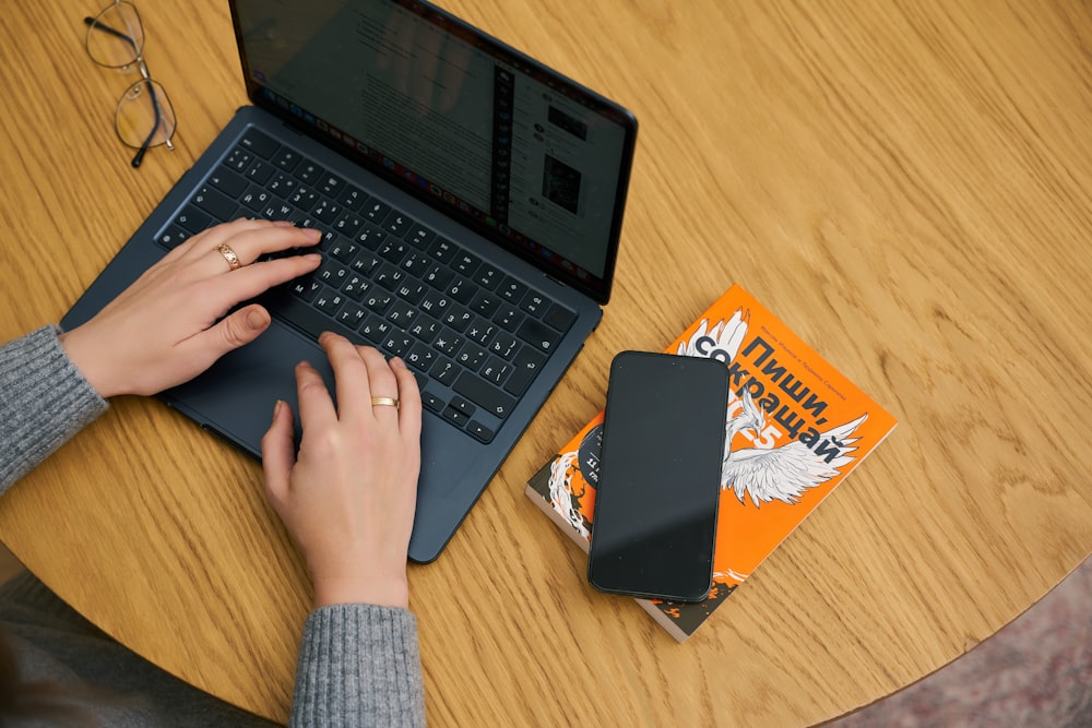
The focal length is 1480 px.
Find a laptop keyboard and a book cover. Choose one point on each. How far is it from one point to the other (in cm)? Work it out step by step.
Laptop keyboard: at (388, 283), depth ≈ 94.3 cm
Book cover: at (761, 445), depth ≈ 91.4 cm
Difference in the image plane ≈ 25.5 cm
Depth difference = 94.3 - 91.4 = 2.9 cm
Distance = sqrt(difference in the image plane^2 + depth difference^2) = sqrt(25.5^2 + 2.9^2) = 25.7 cm
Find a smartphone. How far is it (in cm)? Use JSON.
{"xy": [660, 476], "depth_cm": 89.2}
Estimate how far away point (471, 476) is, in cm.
90.7
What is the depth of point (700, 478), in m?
0.890
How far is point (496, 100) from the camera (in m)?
0.845
